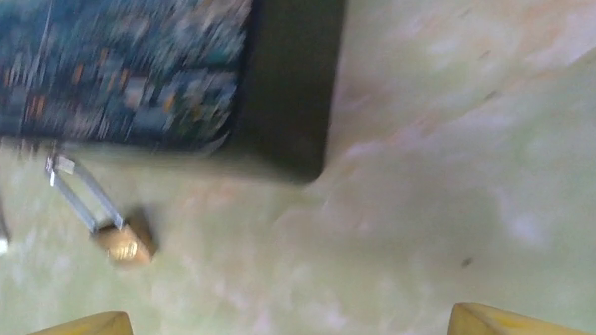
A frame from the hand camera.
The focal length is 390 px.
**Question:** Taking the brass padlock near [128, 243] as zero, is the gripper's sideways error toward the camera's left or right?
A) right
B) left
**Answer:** A

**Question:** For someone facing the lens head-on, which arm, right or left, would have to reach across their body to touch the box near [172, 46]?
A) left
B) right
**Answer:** A

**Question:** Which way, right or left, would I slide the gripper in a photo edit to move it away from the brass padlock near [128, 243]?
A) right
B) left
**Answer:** A

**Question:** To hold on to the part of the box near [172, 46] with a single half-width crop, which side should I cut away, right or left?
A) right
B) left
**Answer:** A

